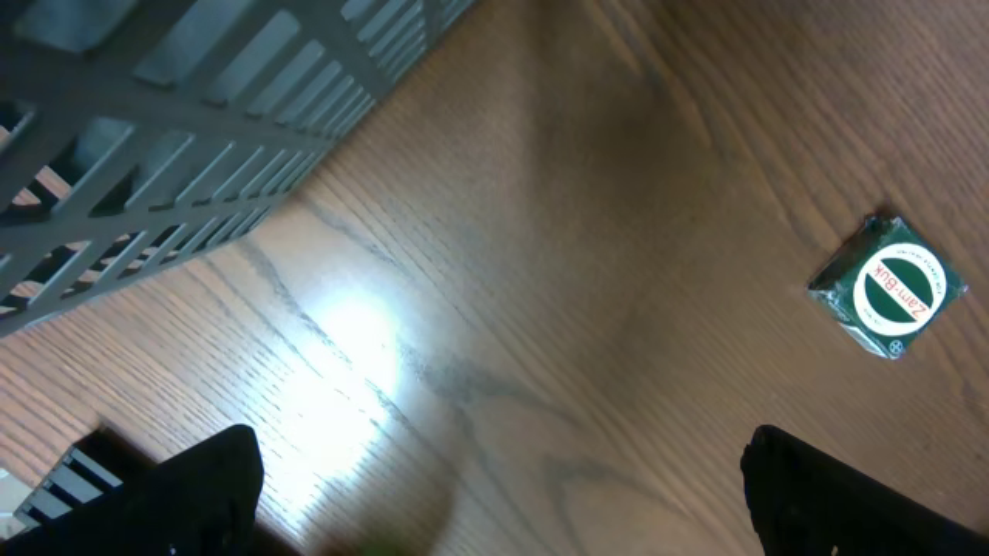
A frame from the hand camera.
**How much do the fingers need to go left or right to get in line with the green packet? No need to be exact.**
234 mm to the right.

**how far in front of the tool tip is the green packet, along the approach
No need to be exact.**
199 mm.

